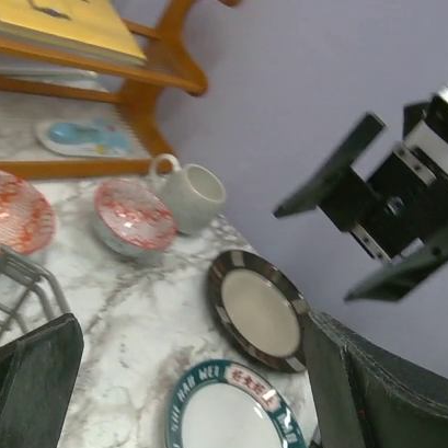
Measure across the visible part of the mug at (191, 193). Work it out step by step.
True size ≈ 12.6 cm
Edges: (166, 154), (210, 222)
Apparent size = √((210 − 166)² + (222 − 154)²) = 81 px
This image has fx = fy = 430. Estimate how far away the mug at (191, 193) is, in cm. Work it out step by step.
Depth = focal length × true size / apparent size = 430 × 12.6 / 81 = 66.9 cm
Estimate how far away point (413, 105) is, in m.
0.416
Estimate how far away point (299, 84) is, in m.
0.709
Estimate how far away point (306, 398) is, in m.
0.637
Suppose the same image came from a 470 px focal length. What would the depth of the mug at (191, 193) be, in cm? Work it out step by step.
Depth = focal length × true size / apparent size = 470 × 12.6 / 81 = 73.1 cm
